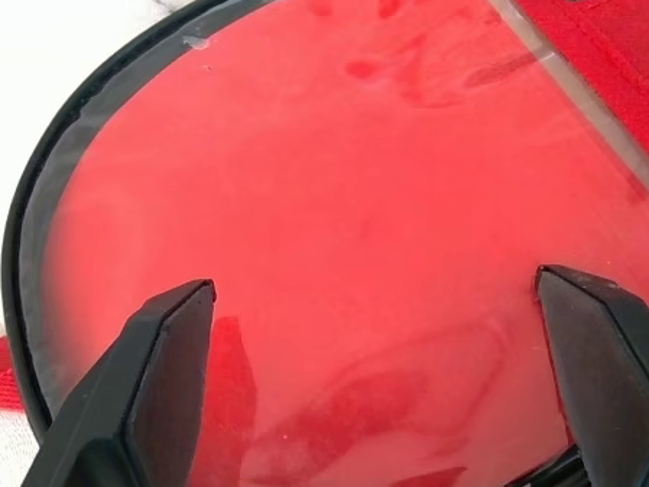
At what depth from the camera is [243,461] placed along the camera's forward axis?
0.13 meters

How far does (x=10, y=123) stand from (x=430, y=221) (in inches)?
6.24

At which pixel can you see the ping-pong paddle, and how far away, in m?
(305,182), 0.155 m

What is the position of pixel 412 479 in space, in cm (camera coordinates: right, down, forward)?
(1.9, 5.0, 11.6)

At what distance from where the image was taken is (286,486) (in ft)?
0.40

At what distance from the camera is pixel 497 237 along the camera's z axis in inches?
5.33

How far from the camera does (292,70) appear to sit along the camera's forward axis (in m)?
0.17

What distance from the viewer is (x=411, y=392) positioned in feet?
0.41

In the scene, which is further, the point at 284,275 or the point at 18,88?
the point at 18,88

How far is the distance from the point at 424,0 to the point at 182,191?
0.301 feet

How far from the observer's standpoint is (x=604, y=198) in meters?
0.13

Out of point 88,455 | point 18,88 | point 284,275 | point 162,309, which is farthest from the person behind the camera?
point 18,88

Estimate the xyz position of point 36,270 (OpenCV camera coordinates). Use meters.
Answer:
(-0.080, 0.008, 0.159)

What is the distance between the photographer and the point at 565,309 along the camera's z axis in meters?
0.11

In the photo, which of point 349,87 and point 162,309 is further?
point 349,87

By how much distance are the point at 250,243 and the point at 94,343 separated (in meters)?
0.05

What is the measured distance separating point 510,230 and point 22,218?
0.14 m

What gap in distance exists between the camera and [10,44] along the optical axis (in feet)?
0.75
